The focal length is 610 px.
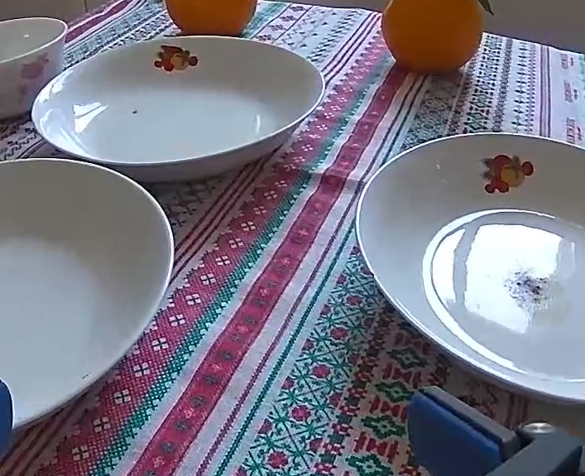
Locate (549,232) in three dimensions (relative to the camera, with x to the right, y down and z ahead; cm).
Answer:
(13.4, -0.3, 30.2)

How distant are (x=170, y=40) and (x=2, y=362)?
283 millimetres

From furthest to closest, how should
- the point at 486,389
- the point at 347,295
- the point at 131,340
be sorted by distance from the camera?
1. the point at 347,295
2. the point at 486,389
3. the point at 131,340

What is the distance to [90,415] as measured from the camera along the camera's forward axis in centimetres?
21.6

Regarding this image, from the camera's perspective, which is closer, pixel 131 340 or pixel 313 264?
pixel 131 340

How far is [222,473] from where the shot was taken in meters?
0.20

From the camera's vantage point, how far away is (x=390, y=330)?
0.26 meters

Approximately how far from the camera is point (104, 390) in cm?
22.6

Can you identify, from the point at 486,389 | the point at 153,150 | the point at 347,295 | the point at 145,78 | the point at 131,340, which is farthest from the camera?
the point at 145,78

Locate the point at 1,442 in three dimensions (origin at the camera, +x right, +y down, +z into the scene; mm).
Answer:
(-61, 44, 115)

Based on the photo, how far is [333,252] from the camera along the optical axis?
29.7 cm

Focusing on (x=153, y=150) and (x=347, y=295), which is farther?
(x=153, y=150)

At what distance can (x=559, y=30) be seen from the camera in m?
1.01

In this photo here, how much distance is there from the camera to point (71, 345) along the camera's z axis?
0.24 metres

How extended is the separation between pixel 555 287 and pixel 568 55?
13.26 inches

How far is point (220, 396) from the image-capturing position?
8.95 inches

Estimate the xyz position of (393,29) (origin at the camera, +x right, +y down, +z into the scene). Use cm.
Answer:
(7.9, -15.7, 44.6)

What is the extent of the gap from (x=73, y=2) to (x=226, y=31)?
1.06 metres

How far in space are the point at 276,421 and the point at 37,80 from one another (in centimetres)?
29.9

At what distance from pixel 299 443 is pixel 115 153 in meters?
0.22

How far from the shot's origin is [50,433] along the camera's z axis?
210 mm

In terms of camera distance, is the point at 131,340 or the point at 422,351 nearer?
the point at 131,340

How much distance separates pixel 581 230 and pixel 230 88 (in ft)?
0.83
